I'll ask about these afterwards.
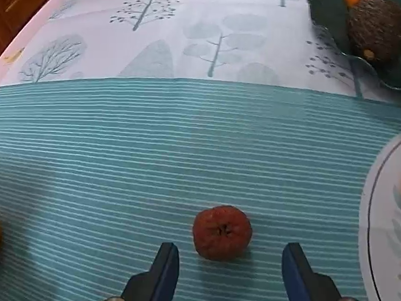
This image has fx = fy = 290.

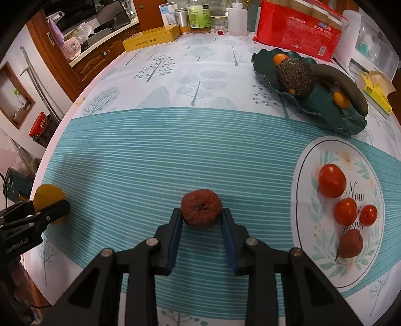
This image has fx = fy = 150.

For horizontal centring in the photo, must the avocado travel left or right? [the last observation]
left
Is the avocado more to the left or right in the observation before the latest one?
right
